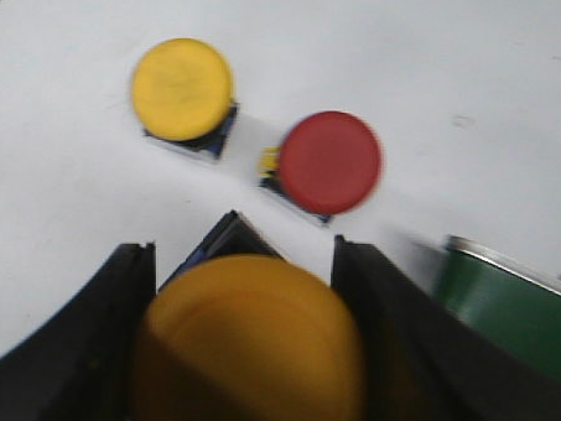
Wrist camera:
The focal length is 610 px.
Someone told to hand over the right one of the red button at 330,154 and the yellow button at 181,78, as seen in this photo, gives the red button at 330,154. Was that wrong?
Answer:
no
An arm moving in from the image's right side grabs the first object it reaches horizontally. Which is it, the red button at 330,154 or the yellow button at 181,78?
Answer:
the red button
If a horizontal line swept down the image from its top edge, which would it touch first, the yellow button at 181,78 or the red button at 330,154?
Answer:
the yellow button
